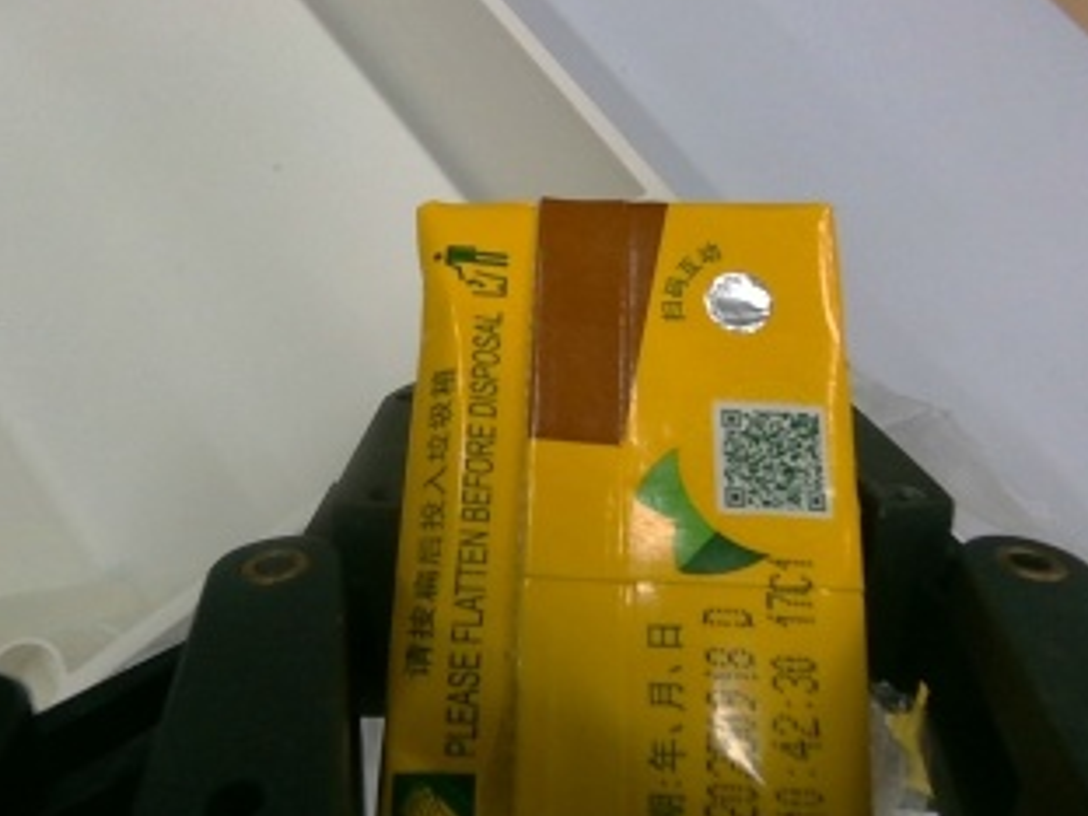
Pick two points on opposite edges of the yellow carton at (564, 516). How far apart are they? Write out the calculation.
Real size: about 4.4 cm
Endpoints: (407, 516), (855, 516)
Apparent size = 855 - 407 = 448 px
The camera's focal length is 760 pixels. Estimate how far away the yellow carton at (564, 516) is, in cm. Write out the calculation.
Distance from the camera = focal length * real size / apparent size = 760 * 4.4 / 448 = 7.5 cm
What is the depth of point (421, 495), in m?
0.08
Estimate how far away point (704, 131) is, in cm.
28.3
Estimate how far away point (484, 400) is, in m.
0.08
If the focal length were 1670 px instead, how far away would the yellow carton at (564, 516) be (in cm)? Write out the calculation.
Distance from the camera = focal length * real size / apparent size = 1670 * 4.4 / 448 = 16.4 cm
